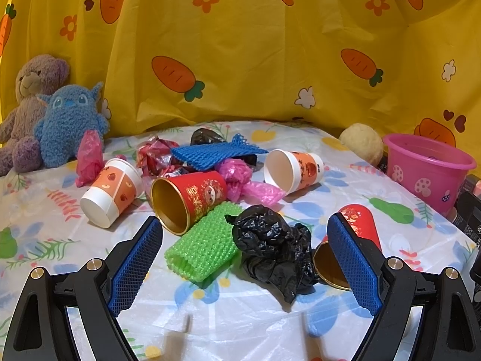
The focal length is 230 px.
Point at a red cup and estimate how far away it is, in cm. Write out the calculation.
Position in the image: (195, 191)
Edge pixels: (173, 176), (204, 215)
Apparent size = √((204 − 173)² + (215 − 176)²) = 50 px
Actual size ≈ 5.8 cm
Depth = focal length × actual size ÷ apparent size = 230 × 5.8 ÷ 50 = 26.7 cm
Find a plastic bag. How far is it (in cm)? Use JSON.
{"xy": [276, 249], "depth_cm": 18.6}
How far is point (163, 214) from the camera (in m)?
0.28
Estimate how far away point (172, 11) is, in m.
0.49
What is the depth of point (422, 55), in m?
0.51
